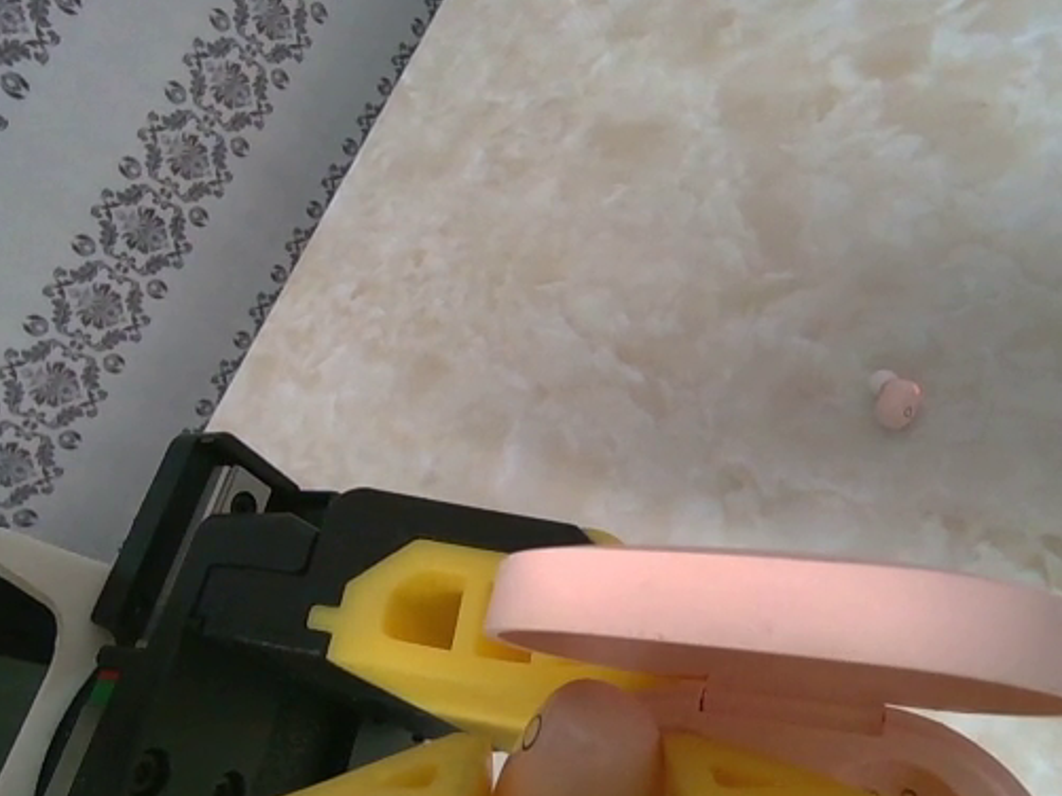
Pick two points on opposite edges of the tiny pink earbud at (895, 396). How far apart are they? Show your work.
True size ~ 2.3 cm
Opposite edges: (895, 375), (895, 428)
Size in the image = 428 - 375 = 53 px
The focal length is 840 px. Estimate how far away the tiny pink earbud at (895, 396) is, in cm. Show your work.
Distance from the camera = focal length * true size / size in the image = 840 * 2.3 / 53 = 36.5 cm
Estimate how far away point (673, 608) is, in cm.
7.0
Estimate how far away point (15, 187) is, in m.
0.499
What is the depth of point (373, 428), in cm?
50.0
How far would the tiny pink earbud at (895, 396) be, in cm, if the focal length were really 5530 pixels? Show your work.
Distance from the camera = focal length * true size / size in the image = 5530 * 2.3 / 53 = 240.0 cm
